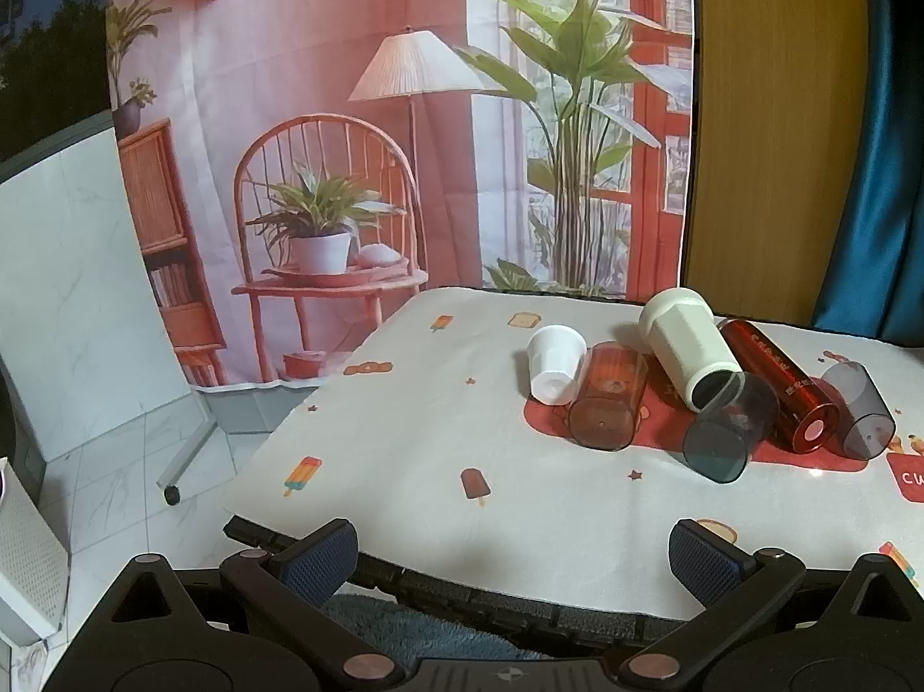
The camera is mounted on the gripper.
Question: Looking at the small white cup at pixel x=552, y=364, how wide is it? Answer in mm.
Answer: 60 mm

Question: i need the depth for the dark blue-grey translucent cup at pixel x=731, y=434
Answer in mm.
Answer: 369 mm

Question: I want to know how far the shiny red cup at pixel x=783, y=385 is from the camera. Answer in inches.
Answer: 17.1 in

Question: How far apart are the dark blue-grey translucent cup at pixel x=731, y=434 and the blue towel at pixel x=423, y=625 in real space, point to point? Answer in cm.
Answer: 28.2 cm

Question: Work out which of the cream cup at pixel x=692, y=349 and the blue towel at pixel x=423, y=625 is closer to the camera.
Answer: the blue towel

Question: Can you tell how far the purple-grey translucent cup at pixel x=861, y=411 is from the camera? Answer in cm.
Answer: 39.0 cm

